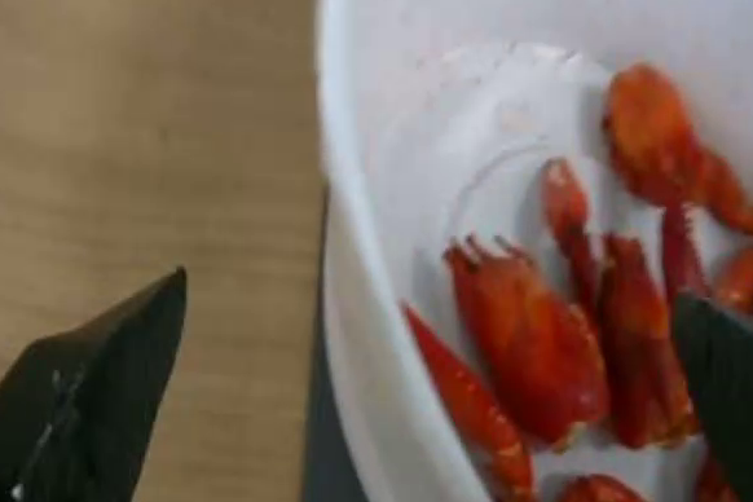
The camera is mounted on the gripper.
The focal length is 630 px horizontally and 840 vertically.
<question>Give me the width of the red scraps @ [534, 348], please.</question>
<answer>1.3 inches</answer>
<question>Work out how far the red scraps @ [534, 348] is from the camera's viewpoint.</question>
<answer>7.3 inches</answer>
